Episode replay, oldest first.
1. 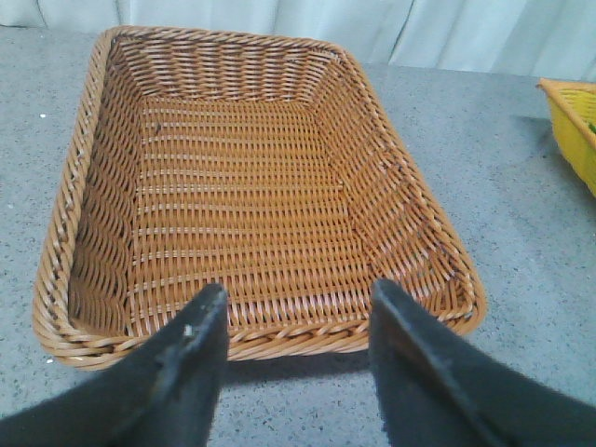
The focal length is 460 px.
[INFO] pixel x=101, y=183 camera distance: 300 millimetres
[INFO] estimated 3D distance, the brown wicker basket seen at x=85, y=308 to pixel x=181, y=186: 144 millimetres
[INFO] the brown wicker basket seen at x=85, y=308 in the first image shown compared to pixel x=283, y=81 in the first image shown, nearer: The brown wicker basket seen at x=85, y=308 in the first image shown
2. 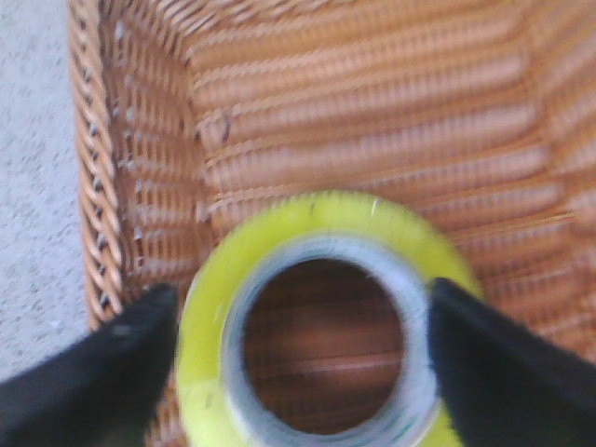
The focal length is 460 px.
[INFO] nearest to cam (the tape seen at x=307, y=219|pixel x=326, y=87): The tape seen at x=307, y=219
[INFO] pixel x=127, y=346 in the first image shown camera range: 205 millimetres
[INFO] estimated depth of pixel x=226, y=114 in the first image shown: 443 millimetres
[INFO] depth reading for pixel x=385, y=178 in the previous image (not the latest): 358 millimetres
